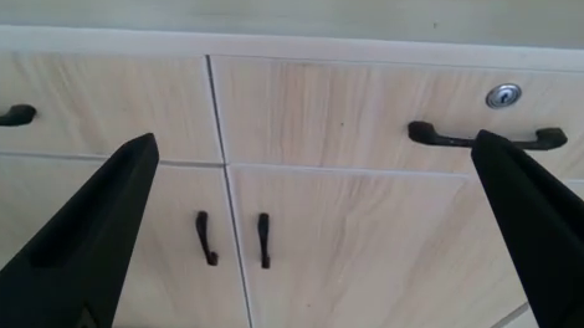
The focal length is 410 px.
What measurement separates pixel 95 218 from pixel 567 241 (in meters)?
0.10

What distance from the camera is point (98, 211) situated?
0.295 ft

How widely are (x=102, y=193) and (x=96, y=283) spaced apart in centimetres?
2.3

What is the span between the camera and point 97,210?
91 mm

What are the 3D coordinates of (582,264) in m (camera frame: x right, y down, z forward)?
(0.056, 0.019, 0.078)

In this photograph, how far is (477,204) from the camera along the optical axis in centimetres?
37.2

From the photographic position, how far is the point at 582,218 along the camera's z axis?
0.292 ft

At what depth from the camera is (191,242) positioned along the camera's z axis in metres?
0.45

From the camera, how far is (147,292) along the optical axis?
0.58 meters

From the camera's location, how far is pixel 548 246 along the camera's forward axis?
0.09m

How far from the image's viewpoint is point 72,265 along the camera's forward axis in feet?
0.25

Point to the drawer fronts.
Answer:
(55,76)

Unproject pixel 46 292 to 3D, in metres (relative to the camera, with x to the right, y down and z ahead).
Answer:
(-0.043, 0.022, 0.069)
